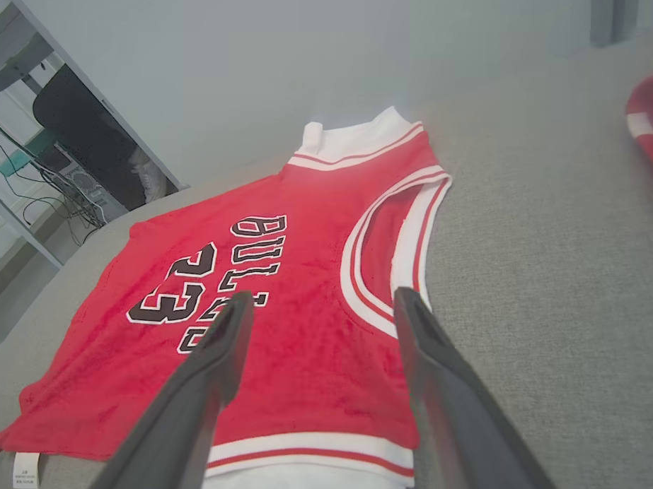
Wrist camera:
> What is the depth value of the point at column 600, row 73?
That's 29.9 cm.
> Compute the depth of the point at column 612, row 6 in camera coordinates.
Maybe 52.6 cm.
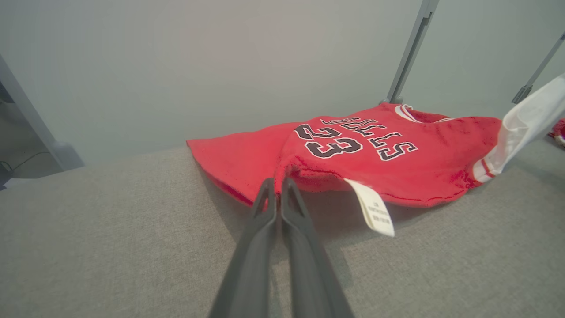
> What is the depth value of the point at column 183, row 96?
That's 49.3 cm.
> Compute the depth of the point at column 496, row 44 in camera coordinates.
Maybe 78.3 cm.
